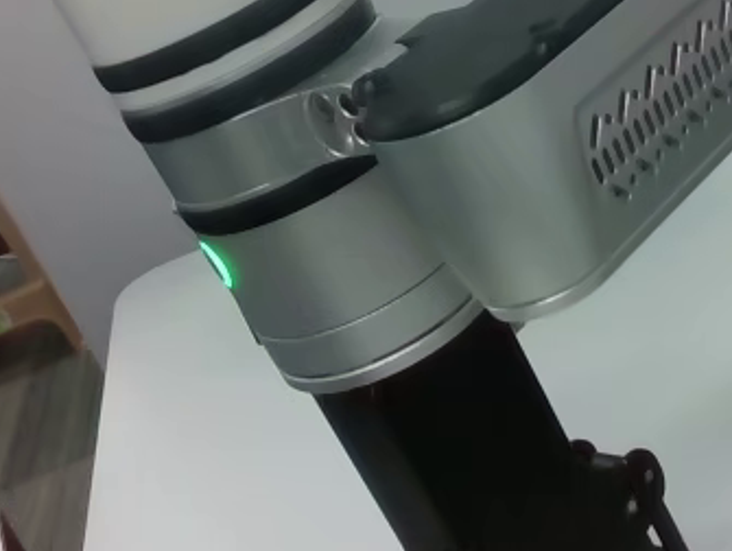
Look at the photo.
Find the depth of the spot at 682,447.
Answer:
46.9 cm
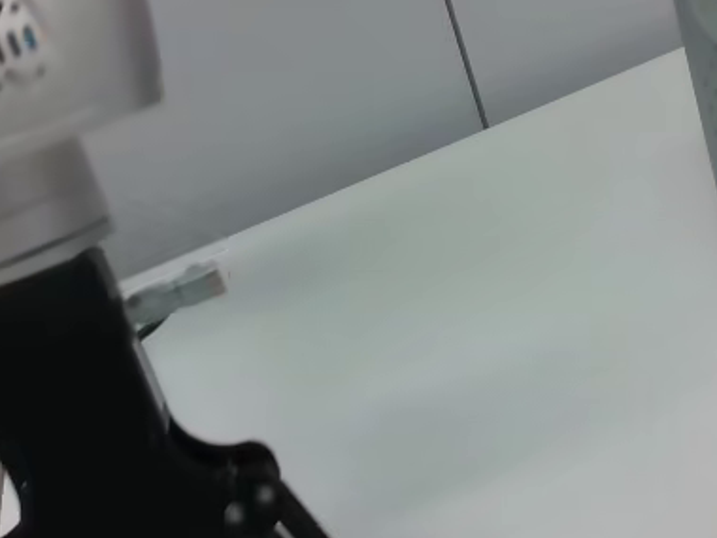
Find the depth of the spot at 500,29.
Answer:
77.8 cm
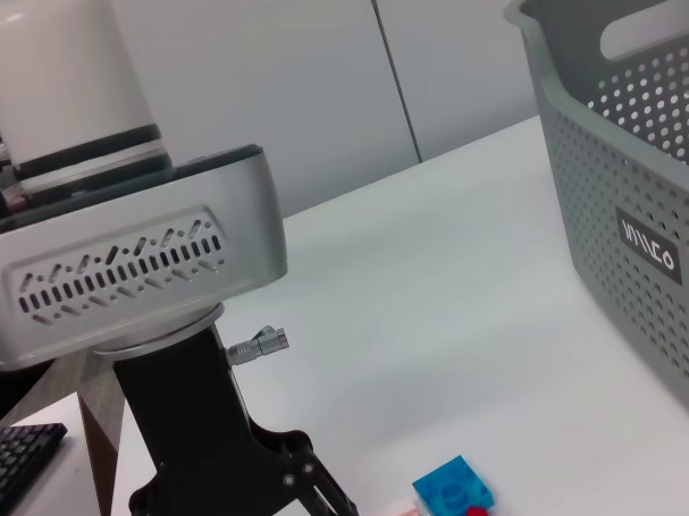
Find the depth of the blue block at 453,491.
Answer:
36.3 cm
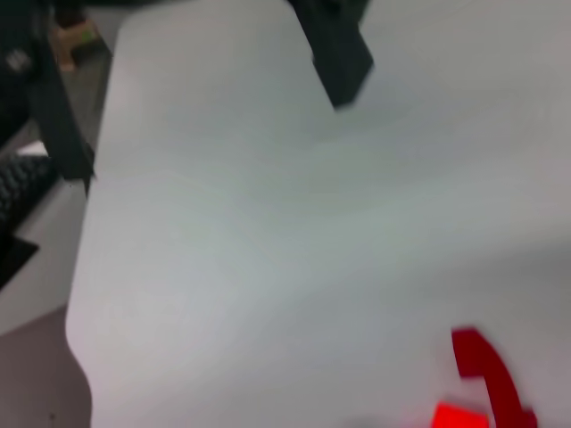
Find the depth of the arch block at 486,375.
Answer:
21.5 cm
